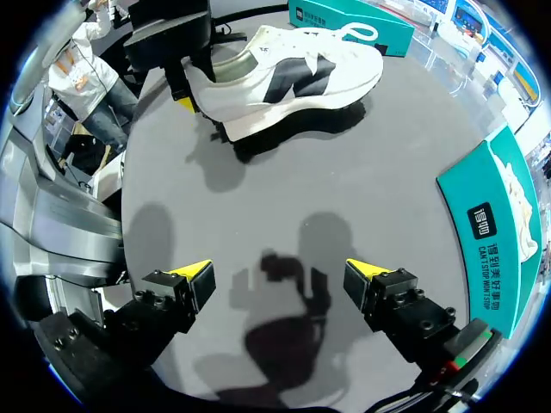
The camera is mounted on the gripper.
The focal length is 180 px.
Under 0.31 m from the camera, the shoe at (x=287, y=72)?
Yes
How big is the depth gap between the point at (x=203, y=326) and the point at (x=192, y=84), in meters?
About 0.038 m
The point at (x=422, y=275) — depth, in meters?
About 0.203 m
Which sits further from the lens, the point at (x=203, y=239) or the point at (x=397, y=293)?
The point at (x=203, y=239)
What depth does the camera see the point at (x=336, y=107) at, in meters?
About 0.222 m
Can you tell how far the point at (x=387, y=257) is from the camera, in meters?
About 0.222 m
